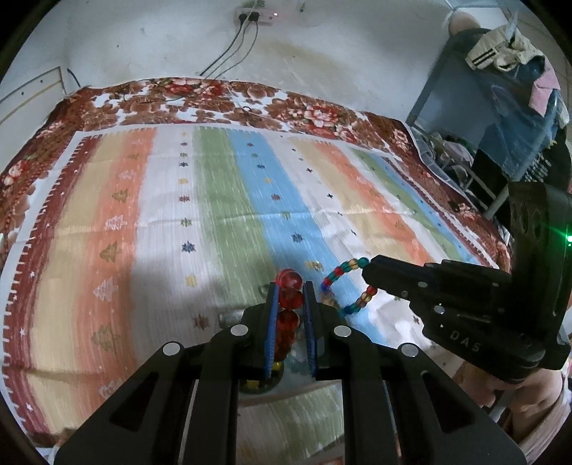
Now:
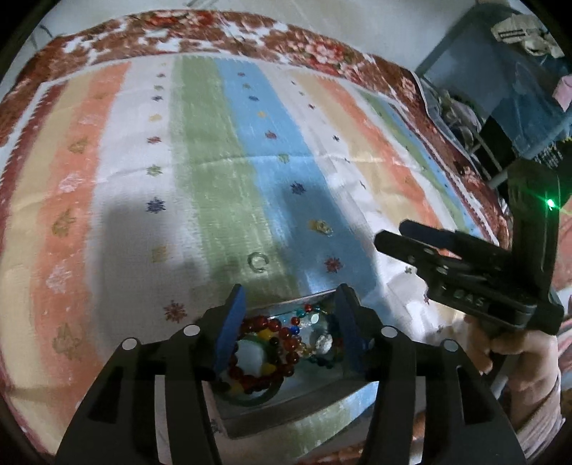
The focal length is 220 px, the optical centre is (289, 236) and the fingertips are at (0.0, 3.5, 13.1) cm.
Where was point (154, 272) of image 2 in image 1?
[186, 293]
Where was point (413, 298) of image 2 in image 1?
[401, 319]
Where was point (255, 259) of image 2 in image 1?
[264, 289]
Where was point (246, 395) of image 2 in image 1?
[257, 389]
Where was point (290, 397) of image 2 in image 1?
[289, 394]
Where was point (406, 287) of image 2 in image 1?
[395, 311]
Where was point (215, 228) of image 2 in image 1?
[233, 265]
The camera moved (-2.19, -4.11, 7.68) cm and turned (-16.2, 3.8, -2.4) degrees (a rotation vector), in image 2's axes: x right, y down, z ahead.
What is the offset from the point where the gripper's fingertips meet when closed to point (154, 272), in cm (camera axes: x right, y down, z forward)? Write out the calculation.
Match in image 1: (186, 293)
Lens distortion: large, but it mostly cancels out here
With the camera's turn undone = (186, 293) rotated by (16.2, -3.8, 2.4) degrees = (170, 226)
Disparity in y = 226 - 272 = -46 px
Pixels from centre = 226 - 236 = -10 px
Depth = (focal length × move down - pixels from centre × move ahead) / disparity = (220 × (-4.11) - (-10) × 7.68) / (-46) = (-904.2 - (-76.8)) / (-46) = -827.4 / (-46) = 18.0 cm
Right of the camera ≈ -12.9 cm
Down from the camera ≈ 3.4 cm
From the fingertips = (right, down, depth) - fingertips = (-12.9, 3.4, 18.0) - (0.0, 3.5, 13.1) = (-12.9, -0.1, 4.9) cm
Would the fingertips close on that exact spot? no
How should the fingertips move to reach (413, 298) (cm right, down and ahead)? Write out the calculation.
Match in image 1: (401, 319)
Lens distortion: too large to triangulate
Depth by eye ≈ 29.3 cm
Right of the camera ≈ 19.1 cm
Down from the camera ≈ 9.7 cm
From the fingertips = (right, down, depth) - fingertips = (19.1, 9.7, 29.3) - (0.0, 3.5, 13.1) = (19.1, 6.2, 16.2) cm
Would the fingertips close on that exact spot? no
